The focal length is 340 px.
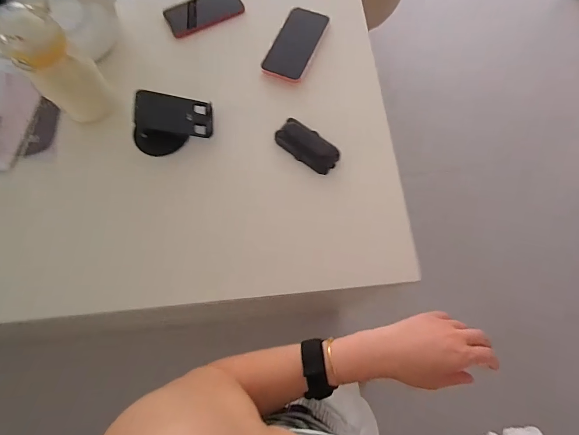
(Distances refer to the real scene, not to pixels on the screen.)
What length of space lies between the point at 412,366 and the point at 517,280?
2.24 metres

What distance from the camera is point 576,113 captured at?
1.83m

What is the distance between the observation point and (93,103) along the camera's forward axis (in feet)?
1.85

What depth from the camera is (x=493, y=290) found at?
2.27m

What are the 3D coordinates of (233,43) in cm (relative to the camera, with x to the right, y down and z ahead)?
(-10.5, -32.7, 63.1)

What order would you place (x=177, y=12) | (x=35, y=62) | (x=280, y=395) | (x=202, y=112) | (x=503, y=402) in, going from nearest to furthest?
(x=280, y=395)
(x=35, y=62)
(x=202, y=112)
(x=177, y=12)
(x=503, y=402)

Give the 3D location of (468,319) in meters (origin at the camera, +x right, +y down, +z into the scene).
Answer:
(1.262, 0.716, 2.363)

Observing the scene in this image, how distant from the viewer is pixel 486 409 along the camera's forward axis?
2.11 metres

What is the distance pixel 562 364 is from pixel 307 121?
7.336ft

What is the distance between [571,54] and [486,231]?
3.658 ft

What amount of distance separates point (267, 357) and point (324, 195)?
0.42 metres

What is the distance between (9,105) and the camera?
1.922 feet

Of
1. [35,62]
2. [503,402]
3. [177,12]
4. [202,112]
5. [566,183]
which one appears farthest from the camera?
[503,402]

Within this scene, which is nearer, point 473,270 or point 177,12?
point 177,12

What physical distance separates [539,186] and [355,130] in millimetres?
1889

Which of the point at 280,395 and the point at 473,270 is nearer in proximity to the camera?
the point at 280,395

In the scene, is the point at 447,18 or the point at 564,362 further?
the point at 447,18

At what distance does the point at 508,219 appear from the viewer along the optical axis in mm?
2175

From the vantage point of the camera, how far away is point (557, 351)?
1940 mm

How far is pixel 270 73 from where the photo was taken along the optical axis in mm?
605

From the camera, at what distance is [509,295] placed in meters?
2.21

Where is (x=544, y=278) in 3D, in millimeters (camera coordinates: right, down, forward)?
(1542, 368, 2026)

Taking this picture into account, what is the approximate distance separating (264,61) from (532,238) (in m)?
2.19
